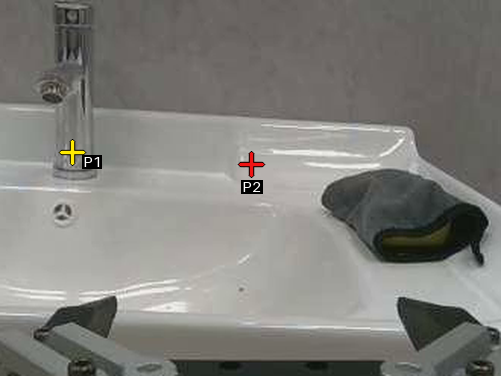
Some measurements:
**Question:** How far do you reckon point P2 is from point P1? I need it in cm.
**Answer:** about 20.7 centimetres

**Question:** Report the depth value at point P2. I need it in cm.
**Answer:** about 70.8 centimetres

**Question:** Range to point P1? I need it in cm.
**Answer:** about 66.0 centimetres

